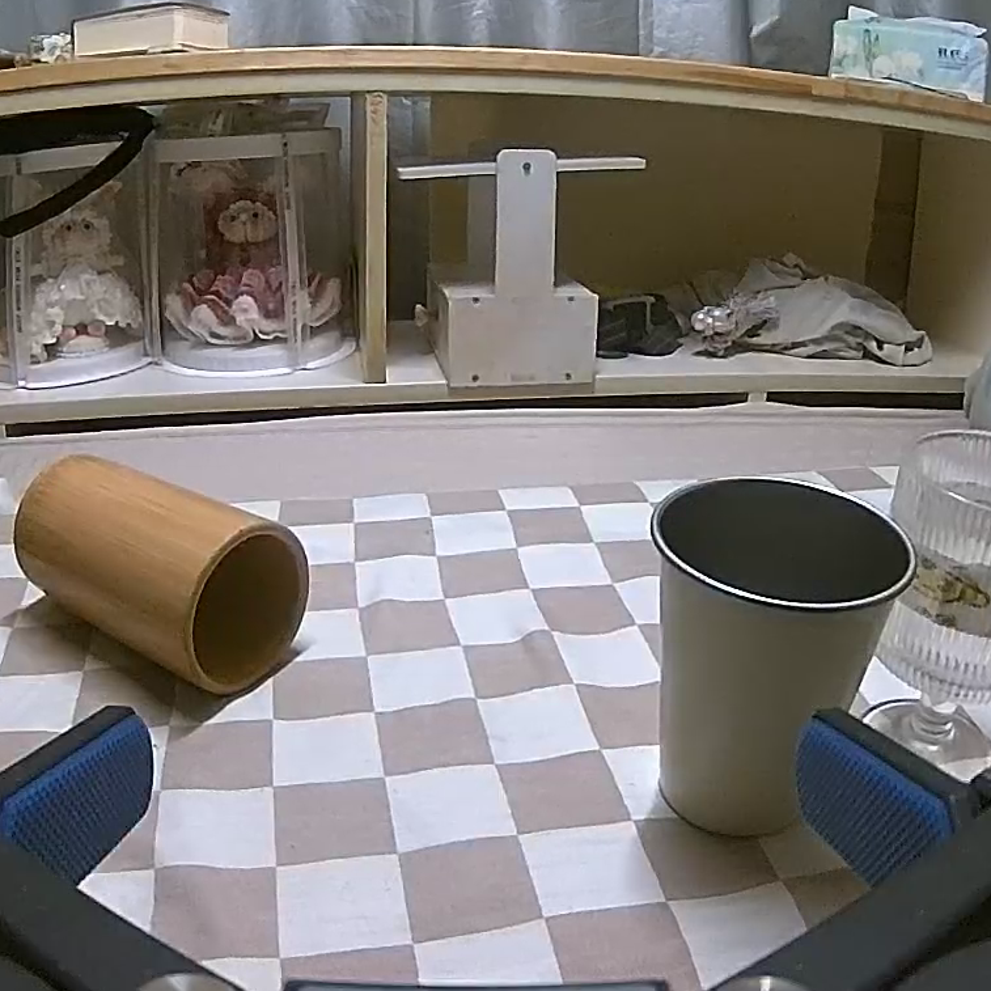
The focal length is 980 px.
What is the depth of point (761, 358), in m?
0.95
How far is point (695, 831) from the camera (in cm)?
31.7
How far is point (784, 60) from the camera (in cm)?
109.5
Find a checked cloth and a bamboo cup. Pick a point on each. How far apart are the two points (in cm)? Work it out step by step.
Checked cloth: pixel (477, 790), depth ≈ 33.5 cm
Bamboo cup: pixel (164, 572), depth ≈ 35.6 cm
Offset across the image ≈ 13.9 cm
Depth offset = 35.6 - 33.5 = 2.1 cm
Distance = √(offset across the image² + depth offset²) = √(13.9² + 2.1²) = 14.1 cm
